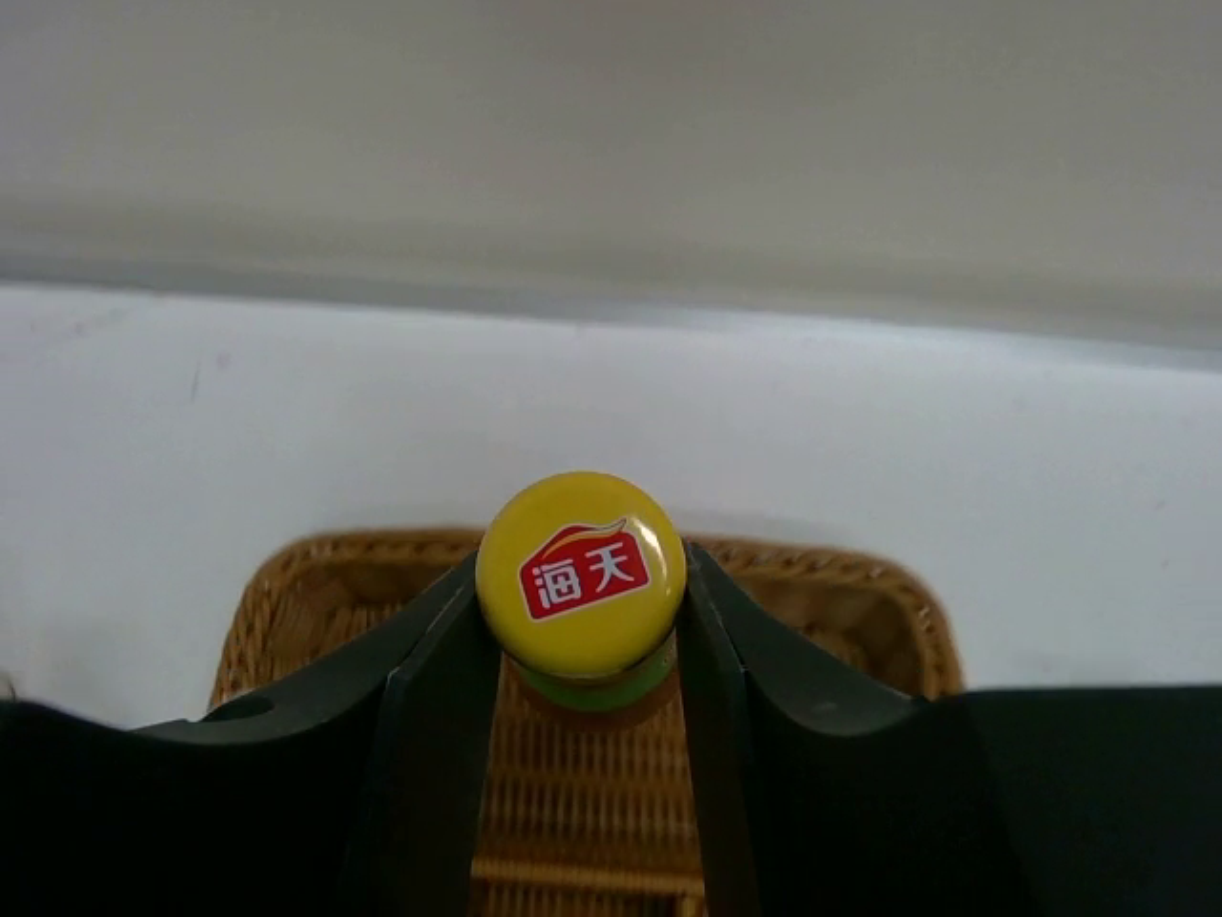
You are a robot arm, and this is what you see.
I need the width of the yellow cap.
3.2 cm.
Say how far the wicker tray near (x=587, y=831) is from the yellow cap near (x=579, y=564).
23.5 cm.
